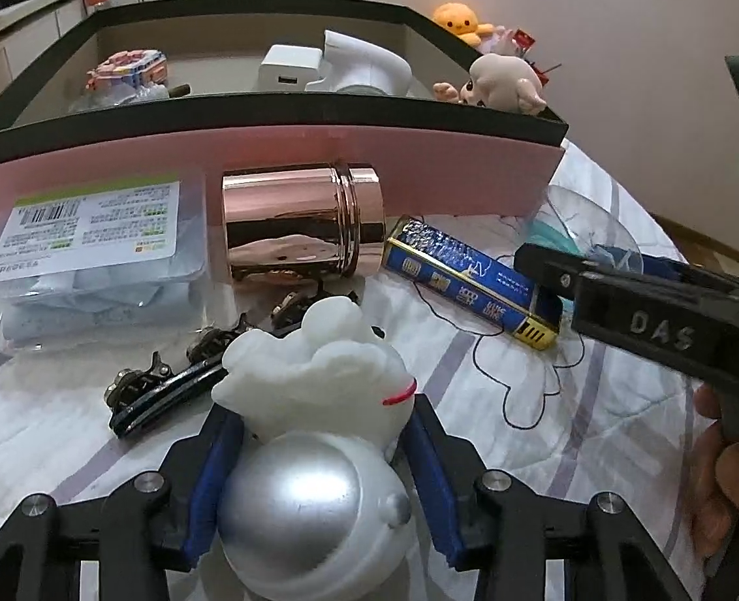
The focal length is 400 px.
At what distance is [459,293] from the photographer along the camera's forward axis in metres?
0.16

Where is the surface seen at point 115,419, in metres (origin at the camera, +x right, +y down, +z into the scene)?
(-0.072, 0.035, 0.095)

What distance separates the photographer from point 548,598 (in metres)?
0.09

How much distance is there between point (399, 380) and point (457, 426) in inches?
2.05

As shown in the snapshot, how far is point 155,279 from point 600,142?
1.81 metres

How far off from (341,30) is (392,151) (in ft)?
0.75

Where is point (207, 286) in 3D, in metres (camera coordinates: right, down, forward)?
(-0.059, -0.005, 0.140)

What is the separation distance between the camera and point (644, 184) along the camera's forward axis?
158.2cm

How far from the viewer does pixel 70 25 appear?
0.69 m

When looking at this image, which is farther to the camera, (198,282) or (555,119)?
(555,119)

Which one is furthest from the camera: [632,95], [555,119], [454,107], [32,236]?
[632,95]

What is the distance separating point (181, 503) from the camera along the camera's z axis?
64 millimetres

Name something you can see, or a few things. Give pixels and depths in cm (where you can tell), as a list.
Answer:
- silver ball helmet [315,498]: 6.8 cm
- rose-gold canister [302,230]: 12.4 cm
- clear labelled pack [93,257]

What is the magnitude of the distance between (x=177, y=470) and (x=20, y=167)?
0.429 ft

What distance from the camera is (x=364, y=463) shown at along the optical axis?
78 mm

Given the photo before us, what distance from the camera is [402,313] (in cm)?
15.3

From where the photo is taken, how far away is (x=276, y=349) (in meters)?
0.09
